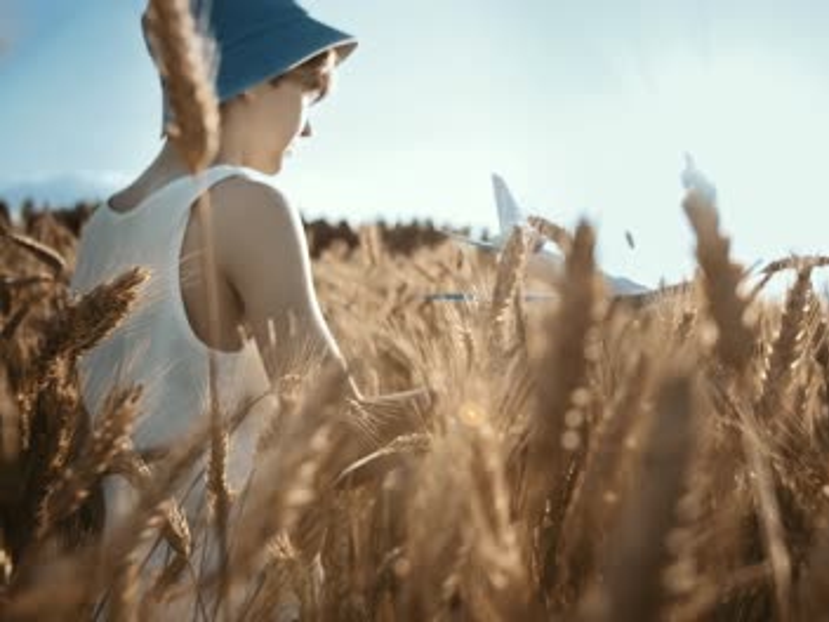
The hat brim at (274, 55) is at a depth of 2.07 metres.
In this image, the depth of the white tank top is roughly 1.97 metres.
